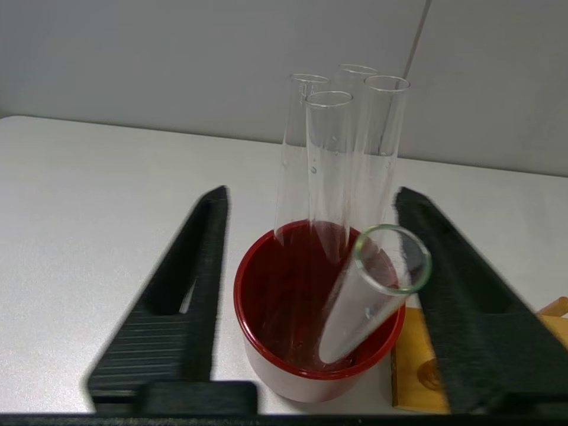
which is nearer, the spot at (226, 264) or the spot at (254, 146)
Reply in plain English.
That's the spot at (226, 264).
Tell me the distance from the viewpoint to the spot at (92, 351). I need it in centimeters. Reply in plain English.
Roughly 25.0 centimetres from the viewpoint.
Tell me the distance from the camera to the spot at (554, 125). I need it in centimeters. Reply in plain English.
31.4 centimetres from the camera.
